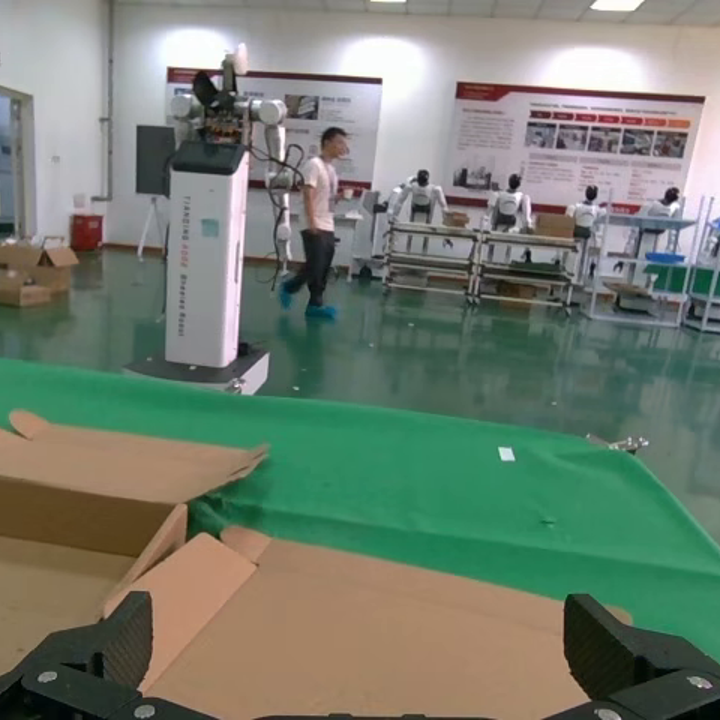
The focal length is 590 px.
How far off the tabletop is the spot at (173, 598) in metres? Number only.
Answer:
0.030
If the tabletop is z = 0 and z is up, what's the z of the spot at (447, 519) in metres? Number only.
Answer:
0.000
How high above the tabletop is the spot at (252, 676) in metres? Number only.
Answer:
0.016
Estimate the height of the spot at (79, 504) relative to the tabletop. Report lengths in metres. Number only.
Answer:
0.030
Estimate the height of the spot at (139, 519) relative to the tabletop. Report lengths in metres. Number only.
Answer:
0.025
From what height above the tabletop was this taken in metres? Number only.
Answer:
0.265
